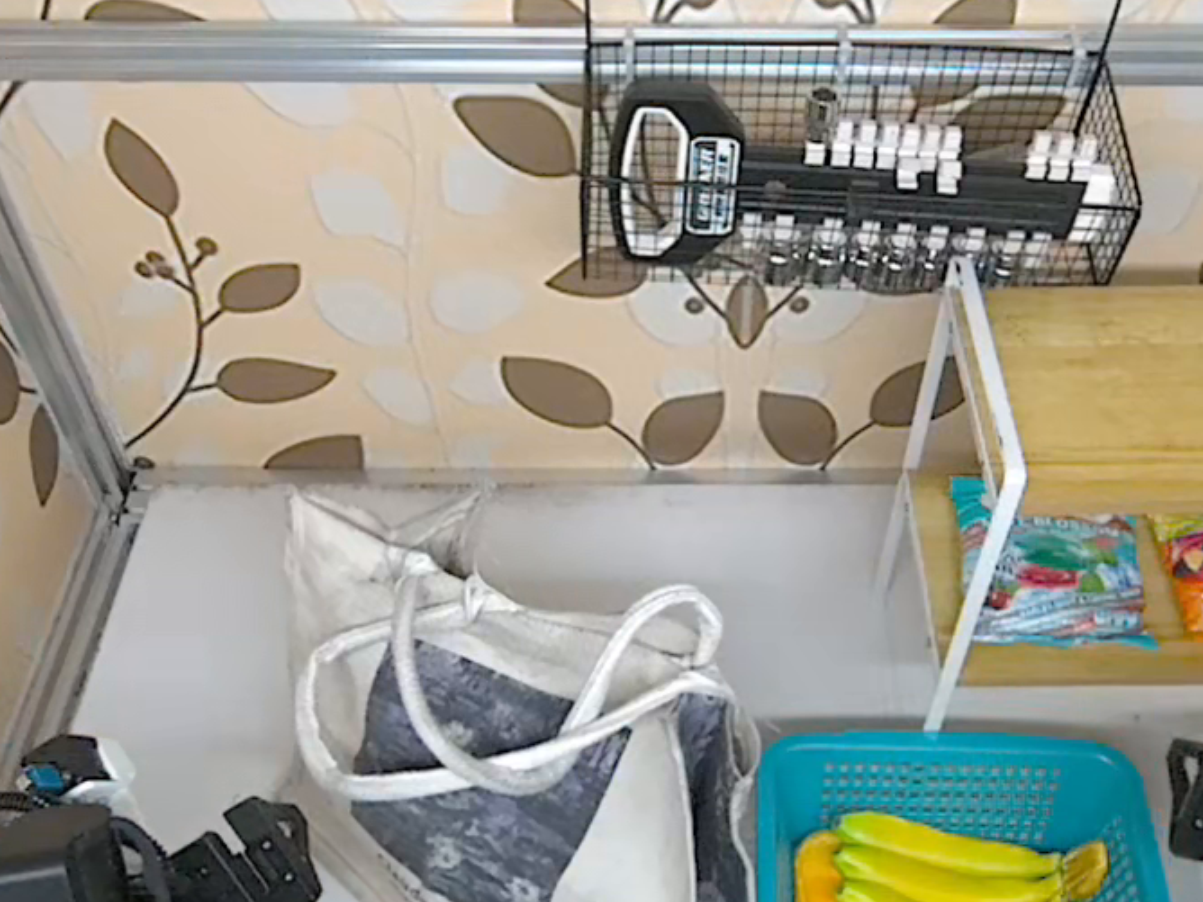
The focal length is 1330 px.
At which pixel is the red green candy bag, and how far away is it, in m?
(1065, 580), 0.905 m
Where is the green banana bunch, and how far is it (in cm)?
(921, 890), 91.6 cm
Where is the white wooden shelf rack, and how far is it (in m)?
(1095, 395), 0.818 m
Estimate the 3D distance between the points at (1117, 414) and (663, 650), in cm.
31.2
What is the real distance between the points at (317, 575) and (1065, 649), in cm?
49.4
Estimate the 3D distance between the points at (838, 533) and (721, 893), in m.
0.348
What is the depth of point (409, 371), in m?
1.178
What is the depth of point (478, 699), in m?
0.833
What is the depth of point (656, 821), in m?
0.823
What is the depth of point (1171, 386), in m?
0.824
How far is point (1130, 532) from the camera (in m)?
0.951
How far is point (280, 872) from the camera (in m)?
0.705
